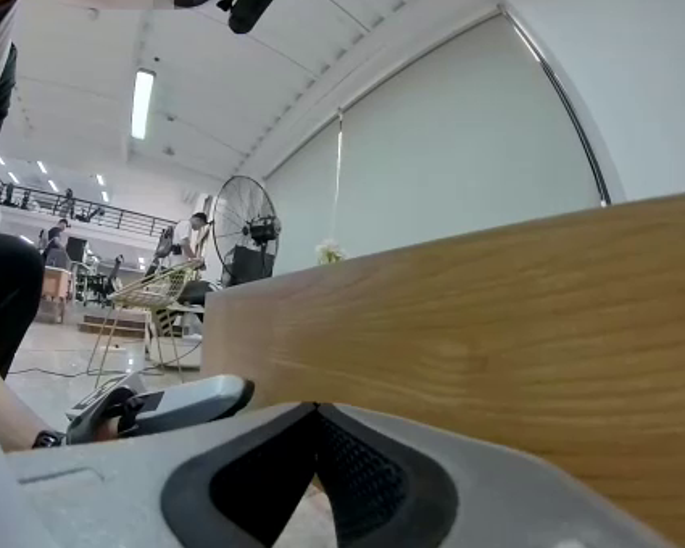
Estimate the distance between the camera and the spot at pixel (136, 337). 249 centimetres
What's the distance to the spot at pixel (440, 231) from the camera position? 140 centimetres
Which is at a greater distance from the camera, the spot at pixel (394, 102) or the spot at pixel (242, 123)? the spot at pixel (242, 123)
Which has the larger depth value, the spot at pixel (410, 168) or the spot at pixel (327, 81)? the spot at pixel (327, 81)
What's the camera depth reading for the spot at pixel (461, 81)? 138 centimetres
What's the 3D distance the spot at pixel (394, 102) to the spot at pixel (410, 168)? 72 centimetres
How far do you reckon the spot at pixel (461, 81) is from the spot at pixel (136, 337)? 429 centimetres
